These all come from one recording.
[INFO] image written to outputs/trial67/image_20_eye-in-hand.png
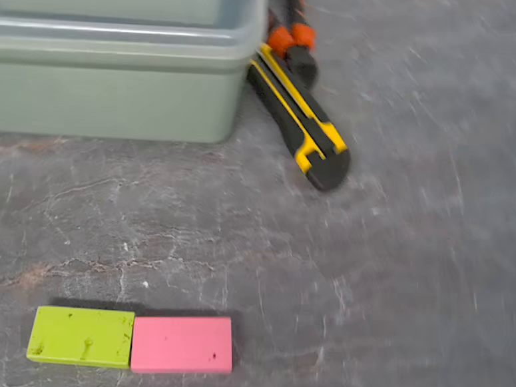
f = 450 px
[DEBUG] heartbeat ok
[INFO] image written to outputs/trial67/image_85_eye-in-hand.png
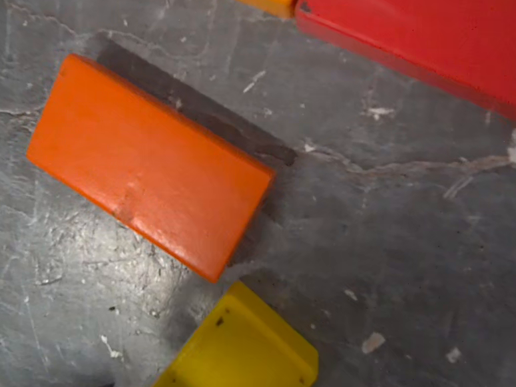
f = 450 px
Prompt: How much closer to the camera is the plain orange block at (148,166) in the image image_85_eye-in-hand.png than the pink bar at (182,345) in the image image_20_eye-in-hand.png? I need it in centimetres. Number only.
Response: 16.1

